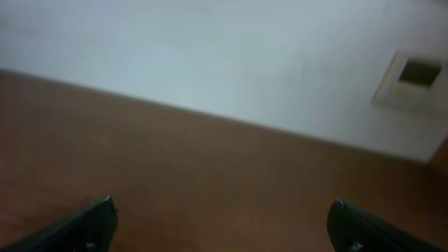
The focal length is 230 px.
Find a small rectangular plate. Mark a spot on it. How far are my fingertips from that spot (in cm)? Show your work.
Where the fingertips would meet: at (221, 208), depth ≈ 9.5 cm
Small rectangular plate: at (413, 73), depth ≈ 55.8 cm
Forward = object depth − fingertip depth = 55.8 − 9.5 = 46.3 cm
Right of the fingertips ≈ 47.6 cm
Down from the fingertips ≈ -16.4 cm
Distance = √(forward² + right² + down²) = √(46.3² + 47.6² + (-16.4)²) = 68.4 cm
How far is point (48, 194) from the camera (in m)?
0.31
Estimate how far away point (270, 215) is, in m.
0.35
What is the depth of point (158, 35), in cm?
58.4
